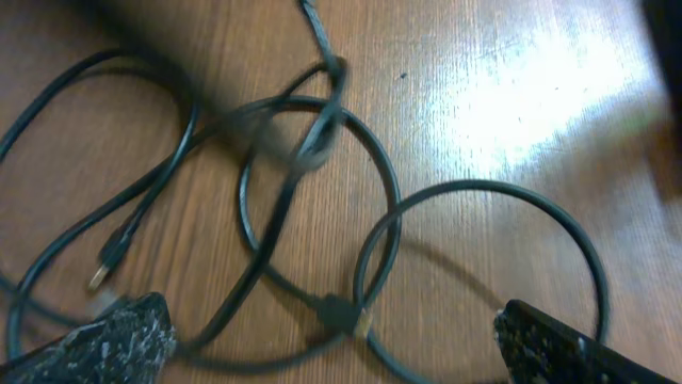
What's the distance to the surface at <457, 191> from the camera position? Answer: 8.2 inches
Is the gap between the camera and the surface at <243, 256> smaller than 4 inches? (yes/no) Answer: no
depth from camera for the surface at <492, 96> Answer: 9.1 inches
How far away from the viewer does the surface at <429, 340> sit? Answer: 7.2 inches
